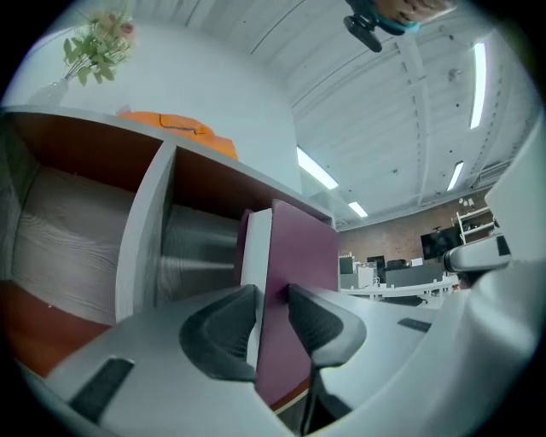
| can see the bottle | N |
